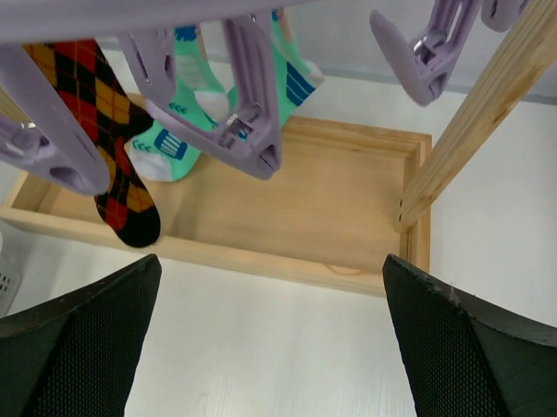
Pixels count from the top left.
farther from viewpoint the shallow base tray near [316, 200] vs the red sock near [108, 126]	shallow base tray
depth reading for the surface at [309, 84] (inches)	18.7
d(the surface at [396, 394], the red sock near [108, 126]) (inches)	17.5
the surface at [396, 394] distance from viewpoint (inches)	16.8
